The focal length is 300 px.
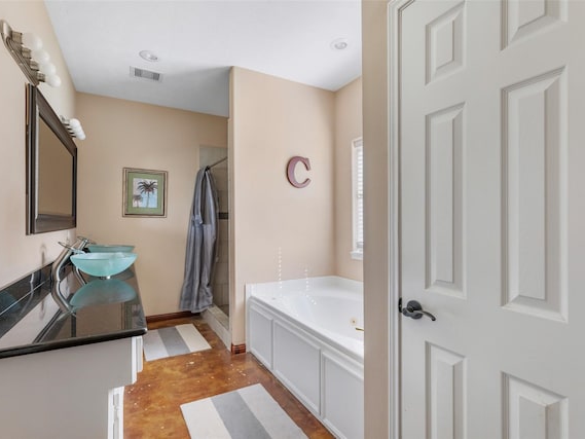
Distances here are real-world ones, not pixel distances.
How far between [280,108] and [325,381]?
7.85 feet

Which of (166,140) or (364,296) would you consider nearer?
(364,296)

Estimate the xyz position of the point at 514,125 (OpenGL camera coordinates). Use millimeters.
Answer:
(641, 270, -874)

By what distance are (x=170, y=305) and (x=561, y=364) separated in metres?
3.73

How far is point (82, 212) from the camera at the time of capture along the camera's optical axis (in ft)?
10.7

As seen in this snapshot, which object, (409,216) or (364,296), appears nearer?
(409,216)

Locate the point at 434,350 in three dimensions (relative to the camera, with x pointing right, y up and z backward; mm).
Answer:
(504, -464, -1073)

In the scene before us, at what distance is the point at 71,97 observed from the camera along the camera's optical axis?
2.93 meters

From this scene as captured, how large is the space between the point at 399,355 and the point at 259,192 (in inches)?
77.8

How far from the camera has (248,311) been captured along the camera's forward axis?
2.75 metres

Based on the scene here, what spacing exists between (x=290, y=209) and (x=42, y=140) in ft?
6.39

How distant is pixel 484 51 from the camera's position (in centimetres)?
94

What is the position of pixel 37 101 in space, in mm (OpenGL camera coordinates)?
(-1392, 645, -1626)

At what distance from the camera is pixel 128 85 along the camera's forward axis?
3113mm

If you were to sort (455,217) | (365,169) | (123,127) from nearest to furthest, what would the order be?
(455,217) → (365,169) → (123,127)

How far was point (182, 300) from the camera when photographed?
3662 mm

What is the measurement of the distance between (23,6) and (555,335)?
2.56m

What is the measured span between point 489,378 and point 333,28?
2.29 meters

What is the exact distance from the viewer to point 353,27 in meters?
2.19

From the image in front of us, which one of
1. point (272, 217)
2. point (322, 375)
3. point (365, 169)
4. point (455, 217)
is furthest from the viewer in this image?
point (272, 217)

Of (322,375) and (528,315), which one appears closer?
(528,315)

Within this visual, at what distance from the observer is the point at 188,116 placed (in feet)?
12.6

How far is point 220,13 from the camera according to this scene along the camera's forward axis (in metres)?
2.03
